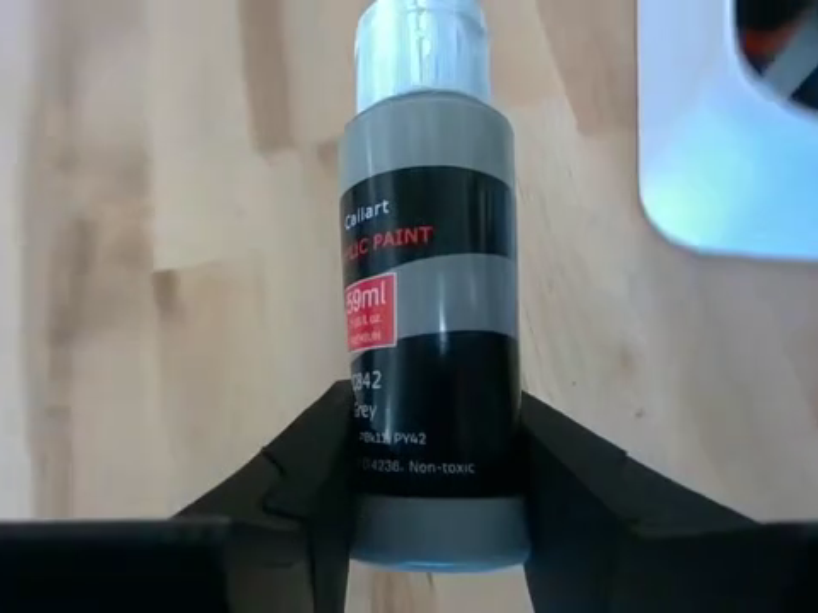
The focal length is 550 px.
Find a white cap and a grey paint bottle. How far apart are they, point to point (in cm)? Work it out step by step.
White cap: at (423, 36), depth ~ 9.8 cm
Grey paint bottle: at (426, 145), depth ~ 9.0 cm
Gap in the image plane ~ 2.2 cm
Depth gap = 9.8 - 9.0 = 0.8 cm
Total distance = sqrt(gap in the image plane**2 + depth gap**2) = sqrt(2.2**2 + 0.8**2) = 2.3 cm
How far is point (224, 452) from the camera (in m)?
0.19
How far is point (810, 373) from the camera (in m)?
0.18
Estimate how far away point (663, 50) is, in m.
0.19
